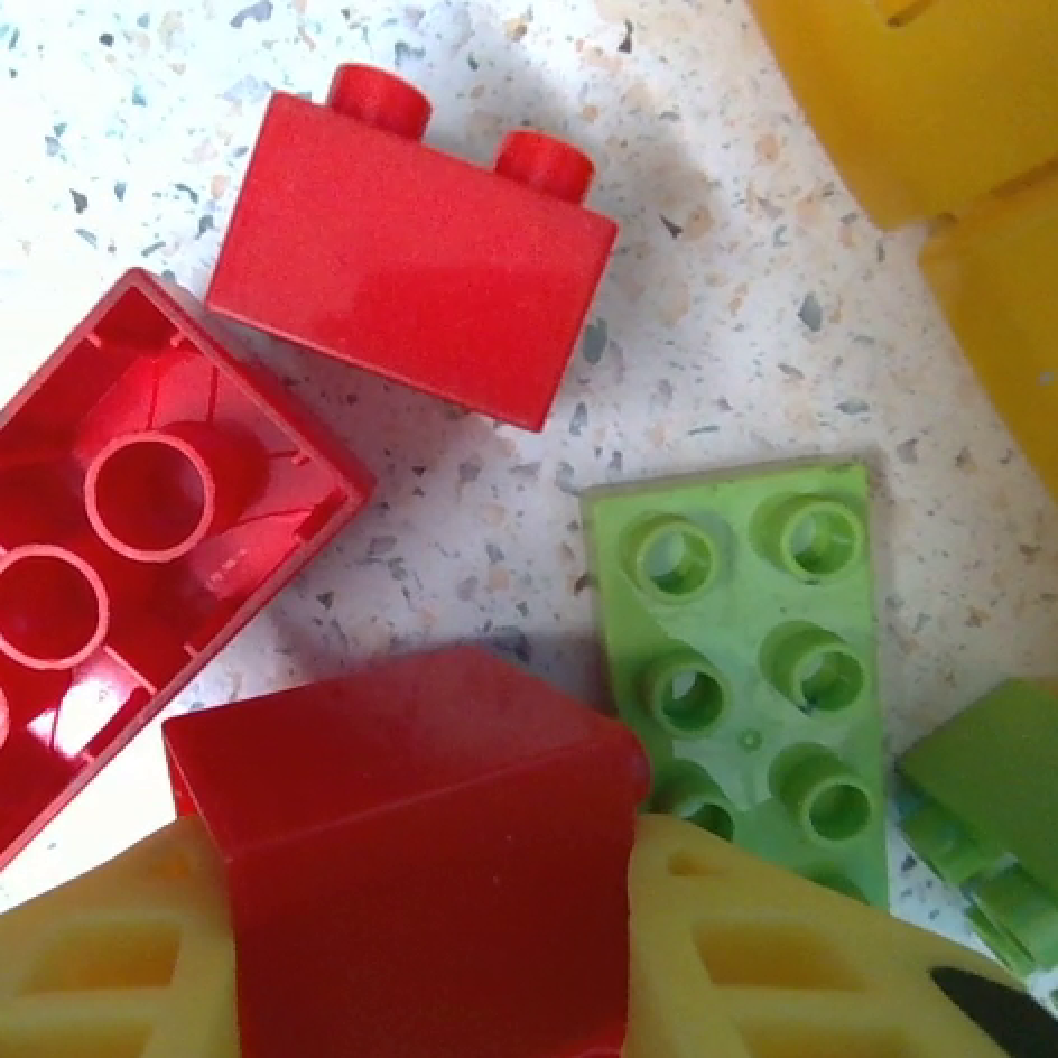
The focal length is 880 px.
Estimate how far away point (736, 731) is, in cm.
10.3
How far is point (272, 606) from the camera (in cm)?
11.2
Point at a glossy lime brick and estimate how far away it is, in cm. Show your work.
Position in the image: (731, 577)
Opposite edges: (615, 699), (875, 683)
Span in the image = sqrt((875 - 615)**2 + (699 - 683)**2) = 260 px
Physical span ~ 2.9 cm
Distance from the camera = focal length * physical span / span in the image = 880 * 2.9 / 260 = 9.8 cm
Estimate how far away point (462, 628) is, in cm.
11.2
